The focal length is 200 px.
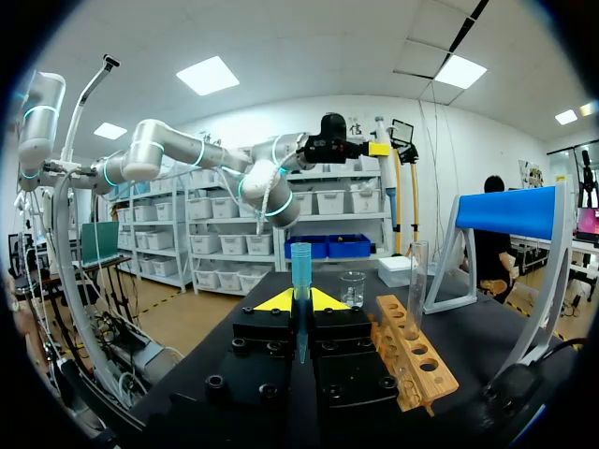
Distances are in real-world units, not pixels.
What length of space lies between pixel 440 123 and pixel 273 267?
3.104 m

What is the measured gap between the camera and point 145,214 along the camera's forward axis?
2266 millimetres

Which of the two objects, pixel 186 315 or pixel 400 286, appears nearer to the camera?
pixel 400 286

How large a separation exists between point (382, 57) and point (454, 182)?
191.7 centimetres

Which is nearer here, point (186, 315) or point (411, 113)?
point (186, 315)

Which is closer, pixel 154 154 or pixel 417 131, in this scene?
pixel 154 154

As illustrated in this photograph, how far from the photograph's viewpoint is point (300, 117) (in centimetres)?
242.6

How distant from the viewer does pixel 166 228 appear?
256.7 cm

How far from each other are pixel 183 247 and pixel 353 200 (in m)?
2.246

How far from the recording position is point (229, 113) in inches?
100.87

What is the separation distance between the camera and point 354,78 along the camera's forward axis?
1933mm

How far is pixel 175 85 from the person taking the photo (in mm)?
1661

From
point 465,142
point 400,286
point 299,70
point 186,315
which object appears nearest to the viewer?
point 400,286

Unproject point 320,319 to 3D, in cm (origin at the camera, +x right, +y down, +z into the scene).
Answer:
(0.8, 4.5, 8.1)

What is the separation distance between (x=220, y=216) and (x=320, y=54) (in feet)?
6.924

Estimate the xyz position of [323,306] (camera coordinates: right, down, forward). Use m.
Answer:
(0.010, 0.044, 0.094)

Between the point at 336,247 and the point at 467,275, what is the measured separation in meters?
1.628

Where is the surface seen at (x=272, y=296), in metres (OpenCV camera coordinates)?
(-0.091, 0.228, 0.551)

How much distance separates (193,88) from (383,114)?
2525mm

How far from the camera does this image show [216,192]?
257.5cm

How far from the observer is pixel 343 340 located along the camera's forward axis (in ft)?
0.242

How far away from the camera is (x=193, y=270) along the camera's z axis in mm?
2138

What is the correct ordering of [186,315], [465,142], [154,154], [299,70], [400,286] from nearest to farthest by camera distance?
[154,154]
[400,286]
[186,315]
[299,70]
[465,142]
